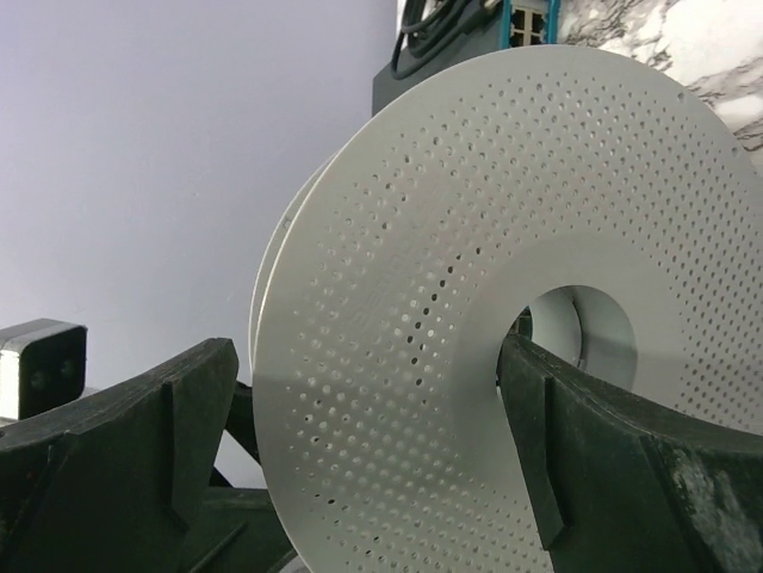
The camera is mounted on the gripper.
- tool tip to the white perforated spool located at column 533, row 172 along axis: 2.8 cm
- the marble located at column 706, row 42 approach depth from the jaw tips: 14.1 cm
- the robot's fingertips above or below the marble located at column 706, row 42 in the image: below
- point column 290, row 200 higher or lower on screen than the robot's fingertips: higher
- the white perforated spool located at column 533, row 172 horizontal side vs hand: right
